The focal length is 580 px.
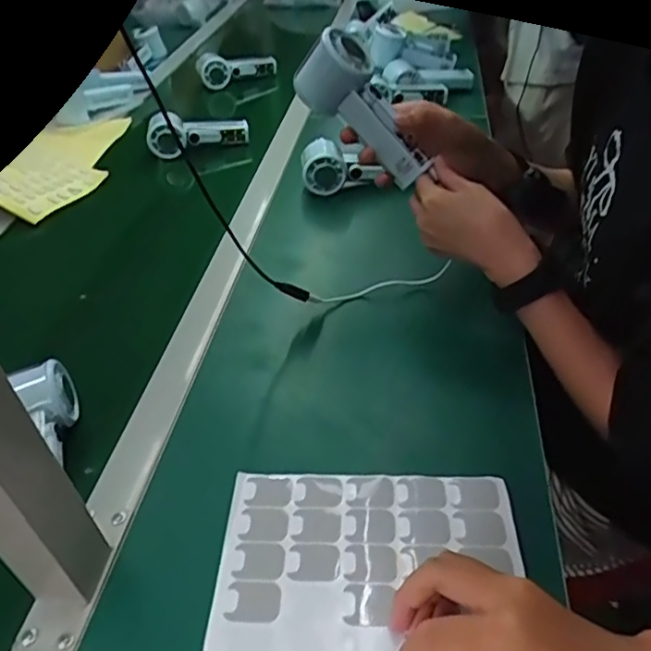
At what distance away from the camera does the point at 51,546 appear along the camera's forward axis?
1.092 feet

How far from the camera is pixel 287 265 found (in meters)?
0.656

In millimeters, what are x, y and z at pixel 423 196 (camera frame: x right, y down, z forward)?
(86, -113, 508)

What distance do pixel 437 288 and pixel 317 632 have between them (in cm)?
33.6

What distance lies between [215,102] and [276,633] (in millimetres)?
983

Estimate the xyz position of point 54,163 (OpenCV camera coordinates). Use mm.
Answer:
(-387, -232, 827)

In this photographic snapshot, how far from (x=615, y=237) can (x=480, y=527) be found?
23.8 centimetres

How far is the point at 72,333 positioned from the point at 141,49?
31.86 inches

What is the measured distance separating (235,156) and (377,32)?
312 millimetres

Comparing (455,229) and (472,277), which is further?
(472,277)

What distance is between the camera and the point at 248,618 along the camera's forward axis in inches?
14.01

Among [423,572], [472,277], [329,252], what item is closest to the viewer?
[423,572]

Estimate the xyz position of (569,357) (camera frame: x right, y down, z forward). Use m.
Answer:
(0.206, 0.027, 0.490)

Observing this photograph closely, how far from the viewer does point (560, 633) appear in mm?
290

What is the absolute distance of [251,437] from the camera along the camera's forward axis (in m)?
0.487

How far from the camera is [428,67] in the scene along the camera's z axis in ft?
3.383

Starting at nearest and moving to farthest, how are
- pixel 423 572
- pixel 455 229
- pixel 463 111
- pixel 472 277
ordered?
pixel 423 572 → pixel 455 229 → pixel 472 277 → pixel 463 111

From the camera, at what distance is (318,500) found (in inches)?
16.36

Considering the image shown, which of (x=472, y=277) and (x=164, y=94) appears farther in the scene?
(x=164, y=94)

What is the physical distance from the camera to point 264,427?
491 mm

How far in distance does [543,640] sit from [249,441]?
268mm

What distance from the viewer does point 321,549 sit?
38.9 cm

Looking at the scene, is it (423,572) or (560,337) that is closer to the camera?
(423,572)
